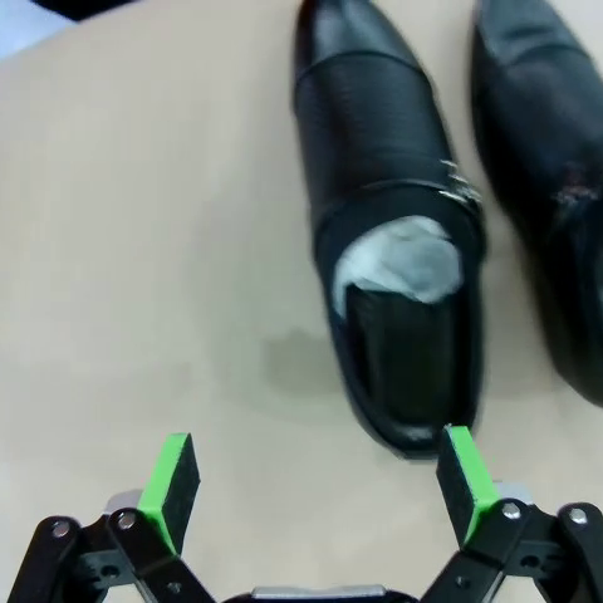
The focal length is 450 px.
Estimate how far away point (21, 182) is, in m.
0.29
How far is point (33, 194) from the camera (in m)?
0.29
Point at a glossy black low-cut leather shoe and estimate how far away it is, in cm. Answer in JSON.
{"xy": [396, 214], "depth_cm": 17.6}
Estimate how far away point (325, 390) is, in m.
0.28
